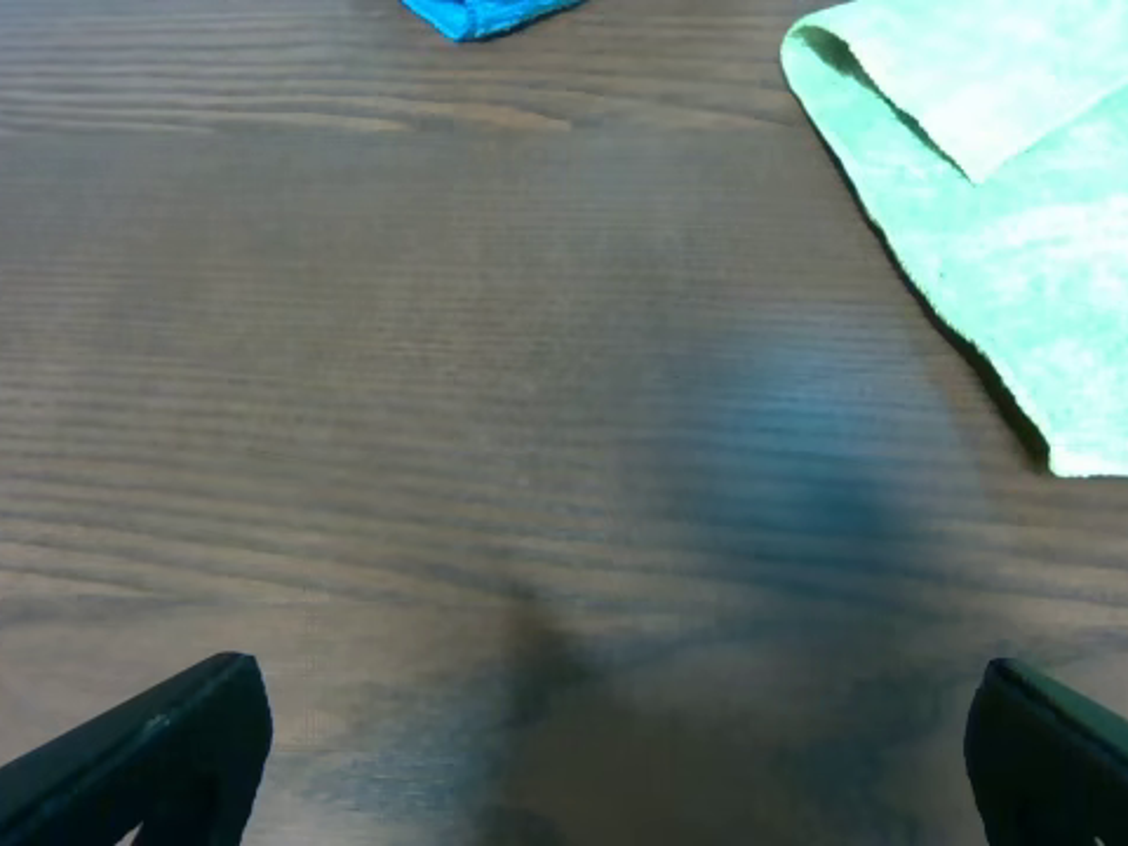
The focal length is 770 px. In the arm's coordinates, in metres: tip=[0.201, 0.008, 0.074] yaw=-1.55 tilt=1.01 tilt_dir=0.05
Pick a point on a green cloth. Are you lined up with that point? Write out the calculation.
Green cloth: at (1124, 247)
Where the gripper would land if lowered vertically: (621, 779)
Offset right in the picture ≈ 0.159 m
Offset up in the picture ≈ 0.151 m
Picture right, in the arm's axes = (cos(yaw), sin(yaw)) = (cos(-1.55), sin(-1.55)) = (0.021, -1.000)
Picture up, in the arm's axes = (-sin(yaw), cos(yaw)) = (1.000, 0.021)
Move = offset right · picture right + offset up · picture up = 0.159 · (0.021, -1.000) + 0.151 · (1.000, 0.021) = (0.154, -0.156) m
Target = tip + move = (0.201, 0.008) + (0.154, -0.156) = (0.355, -0.148) m
Length of the move = √(0.154² + (-0.156)²) = 0.219 m
Lined up (within 0.02 m)? 0.219 ≥ 0.02, so no
